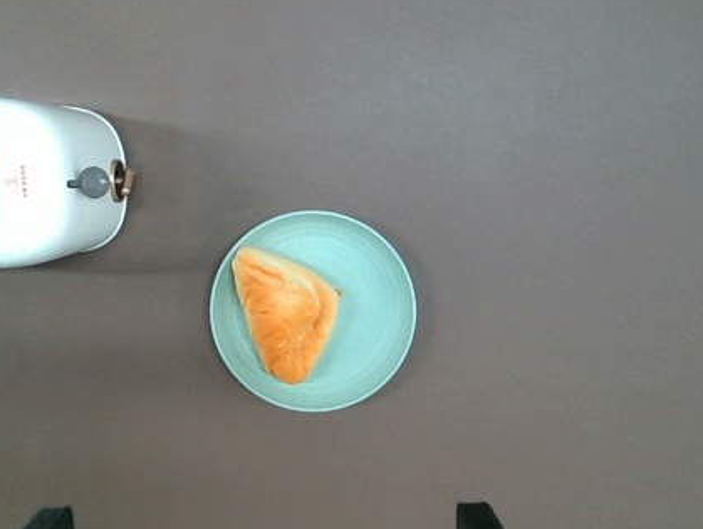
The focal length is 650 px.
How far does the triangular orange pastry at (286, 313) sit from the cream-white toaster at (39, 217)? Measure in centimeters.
About 22.8 centimeters.
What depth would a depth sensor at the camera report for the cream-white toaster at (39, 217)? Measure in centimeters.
46.6 centimeters.
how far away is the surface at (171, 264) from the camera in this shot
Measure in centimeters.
I'd estimate 63.2 centimeters.
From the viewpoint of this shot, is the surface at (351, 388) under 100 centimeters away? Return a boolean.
true
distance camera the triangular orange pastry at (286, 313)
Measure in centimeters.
I'd estimate 59.4 centimeters.
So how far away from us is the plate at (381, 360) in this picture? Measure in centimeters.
About 64.0 centimeters from the camera.
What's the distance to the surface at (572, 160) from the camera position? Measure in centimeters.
The surface at (572, 160) sits about 63.1 centimeters away.
